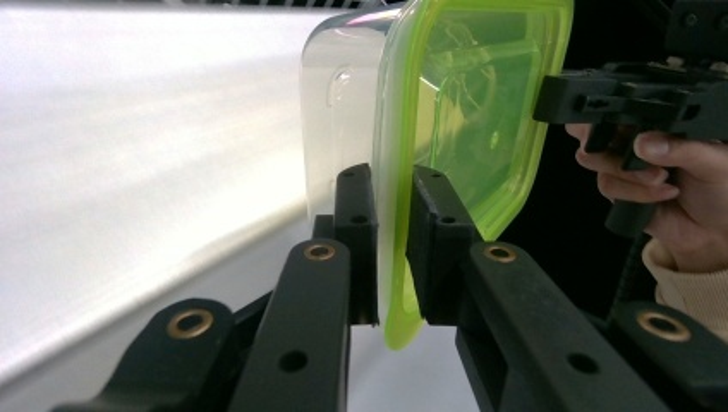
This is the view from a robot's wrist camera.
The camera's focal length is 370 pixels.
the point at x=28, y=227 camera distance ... 11 in
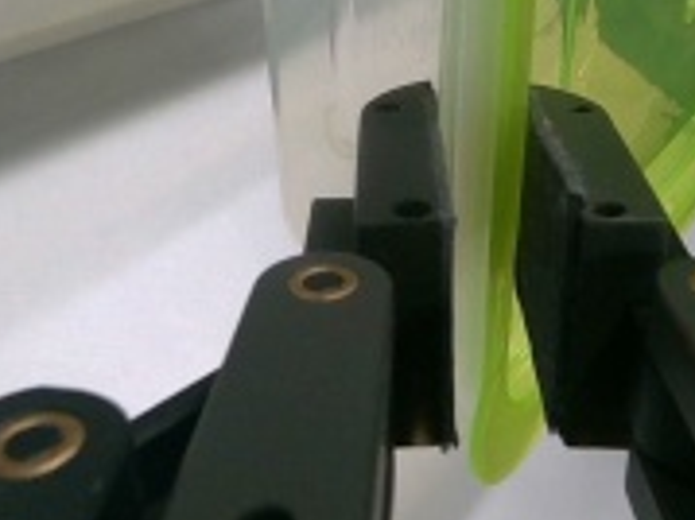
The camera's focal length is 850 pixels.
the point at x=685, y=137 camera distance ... 8 in
